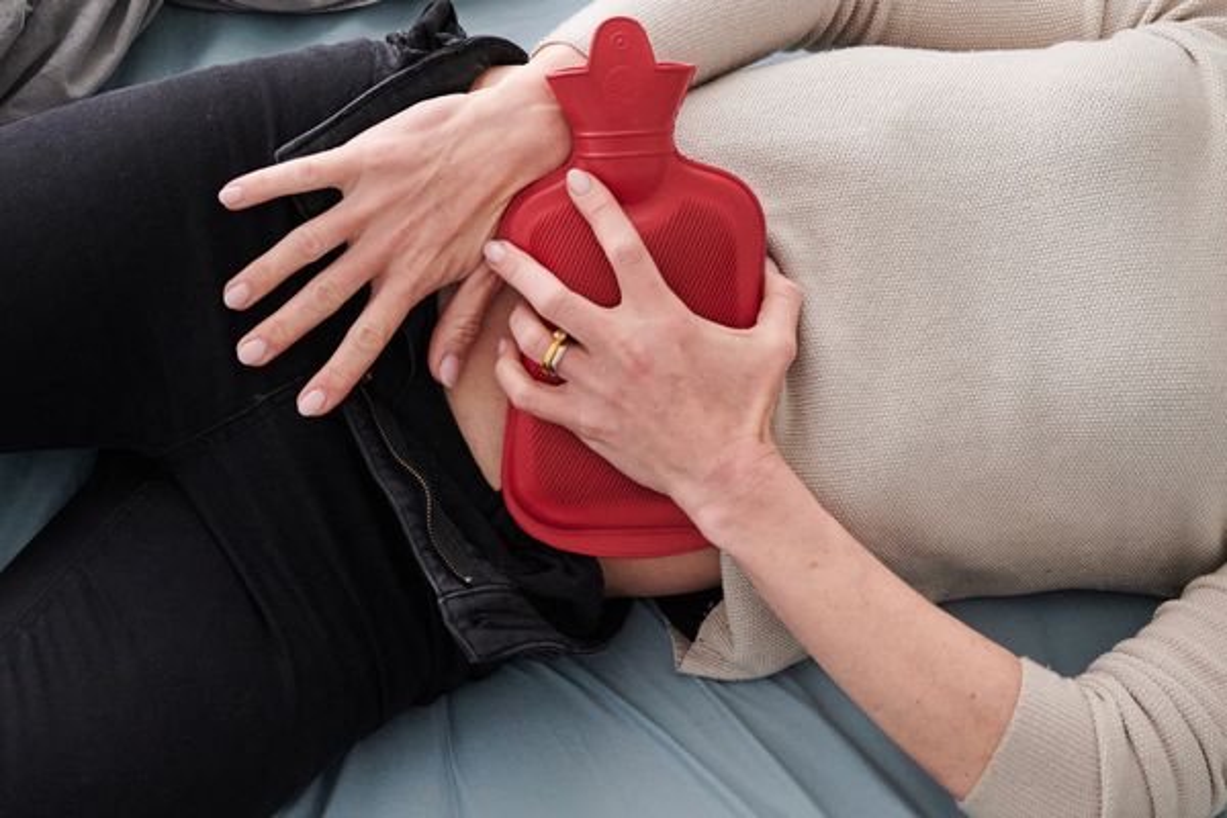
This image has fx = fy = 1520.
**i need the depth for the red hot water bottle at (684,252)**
89.7 centimeters.

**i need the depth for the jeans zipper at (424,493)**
92.9 centimeters.

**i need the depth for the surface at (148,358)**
90.5 centimeters.

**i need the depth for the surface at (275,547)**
92.7 centimeters.

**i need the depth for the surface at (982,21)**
105.3 centimeters.

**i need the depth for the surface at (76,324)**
88.5 centimeters.

